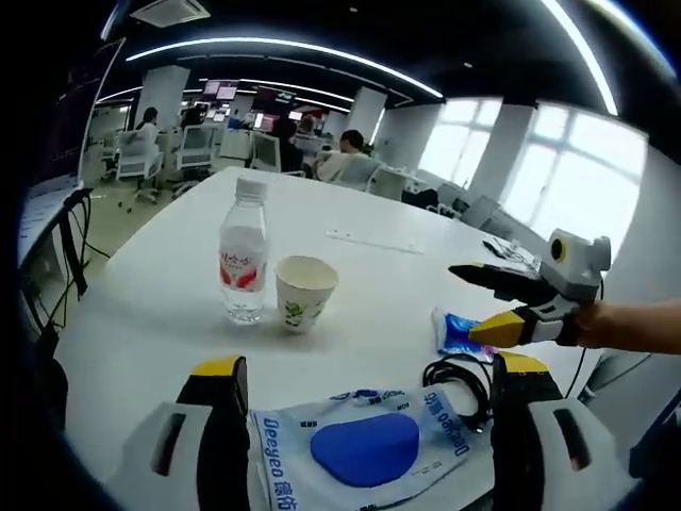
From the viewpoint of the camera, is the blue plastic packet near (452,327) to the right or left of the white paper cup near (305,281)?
Right
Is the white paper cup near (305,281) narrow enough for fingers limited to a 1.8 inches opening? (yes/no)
No
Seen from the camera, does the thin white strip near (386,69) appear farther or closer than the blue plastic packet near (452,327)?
Farther
